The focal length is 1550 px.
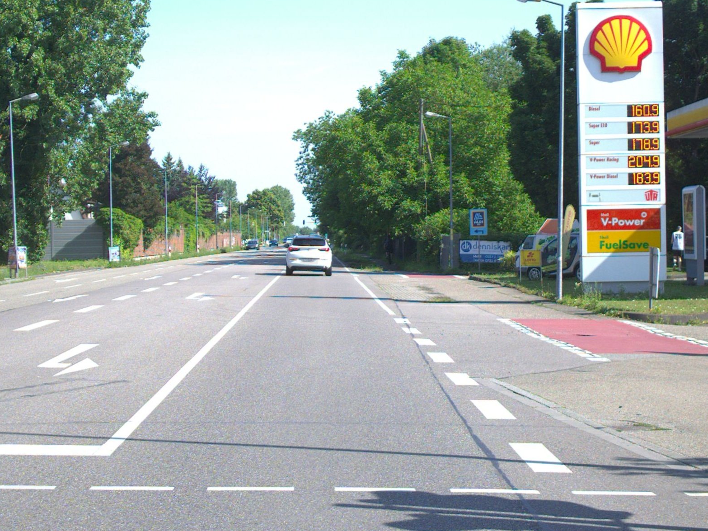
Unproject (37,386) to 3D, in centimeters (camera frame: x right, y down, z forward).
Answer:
(-316, 119, 1539)

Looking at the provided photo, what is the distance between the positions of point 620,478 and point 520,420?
3.01 metres

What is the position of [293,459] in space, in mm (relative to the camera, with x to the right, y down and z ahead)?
(-414, 1317, 10580)

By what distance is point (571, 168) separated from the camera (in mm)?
66455

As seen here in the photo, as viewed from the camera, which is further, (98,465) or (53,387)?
(53,387)

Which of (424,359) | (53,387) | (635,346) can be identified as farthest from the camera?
(635,346)

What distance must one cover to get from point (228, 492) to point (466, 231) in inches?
2428

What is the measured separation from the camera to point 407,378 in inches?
649

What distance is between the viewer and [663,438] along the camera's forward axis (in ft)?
39.3

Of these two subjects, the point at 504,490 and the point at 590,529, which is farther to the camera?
the point at 504,490

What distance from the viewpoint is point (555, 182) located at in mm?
68029

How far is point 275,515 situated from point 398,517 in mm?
676

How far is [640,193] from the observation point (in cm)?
3719

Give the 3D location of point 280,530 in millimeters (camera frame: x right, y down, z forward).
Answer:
(-382, 1369, 8045)

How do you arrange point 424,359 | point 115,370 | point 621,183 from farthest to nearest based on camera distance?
point 621,183, point 424,359, point 115,370

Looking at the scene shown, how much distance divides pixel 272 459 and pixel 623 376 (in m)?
7.50

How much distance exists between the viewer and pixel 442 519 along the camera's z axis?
27.5ft

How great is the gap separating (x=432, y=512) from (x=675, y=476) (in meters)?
2.26

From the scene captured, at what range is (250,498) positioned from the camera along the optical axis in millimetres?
9039

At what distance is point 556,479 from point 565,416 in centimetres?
354

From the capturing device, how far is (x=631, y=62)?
121 feet

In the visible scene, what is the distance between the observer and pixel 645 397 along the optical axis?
14.8 metres

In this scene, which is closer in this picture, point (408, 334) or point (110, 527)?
point (110, 527)
